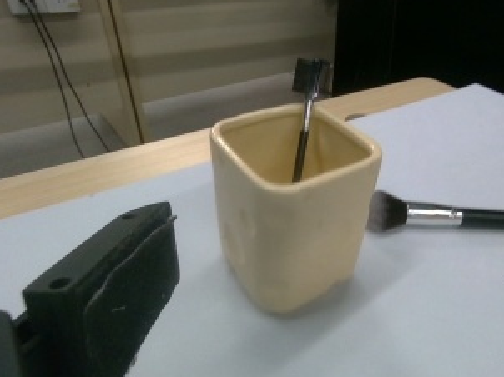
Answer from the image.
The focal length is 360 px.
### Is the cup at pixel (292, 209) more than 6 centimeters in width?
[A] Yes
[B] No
A

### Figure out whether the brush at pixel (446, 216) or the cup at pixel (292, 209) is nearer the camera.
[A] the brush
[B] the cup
B

